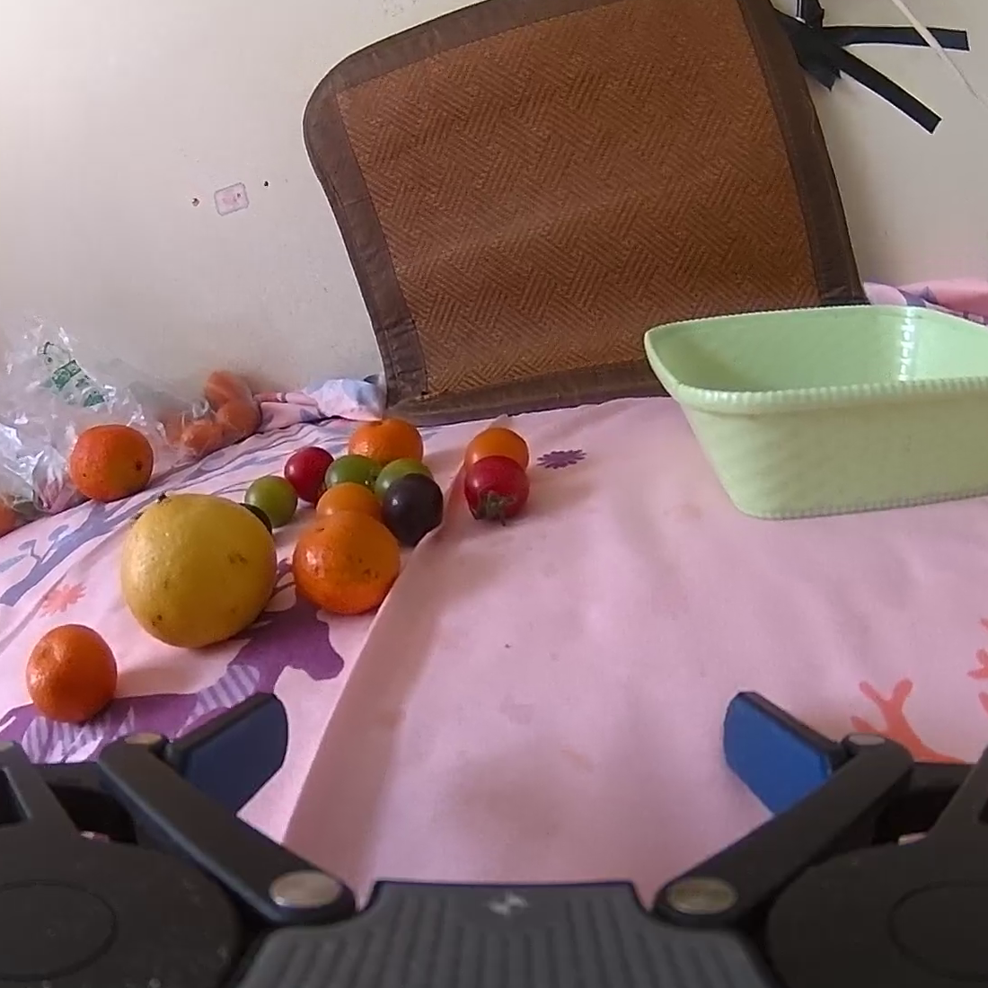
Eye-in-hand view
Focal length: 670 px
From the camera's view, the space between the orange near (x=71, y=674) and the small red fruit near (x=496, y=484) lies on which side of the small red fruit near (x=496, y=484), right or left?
left
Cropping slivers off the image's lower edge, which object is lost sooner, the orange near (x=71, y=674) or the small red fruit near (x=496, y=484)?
the orange
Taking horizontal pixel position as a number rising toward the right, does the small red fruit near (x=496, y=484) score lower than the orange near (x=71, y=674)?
no
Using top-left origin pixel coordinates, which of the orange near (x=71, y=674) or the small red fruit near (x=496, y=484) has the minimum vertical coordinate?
the small red fruit
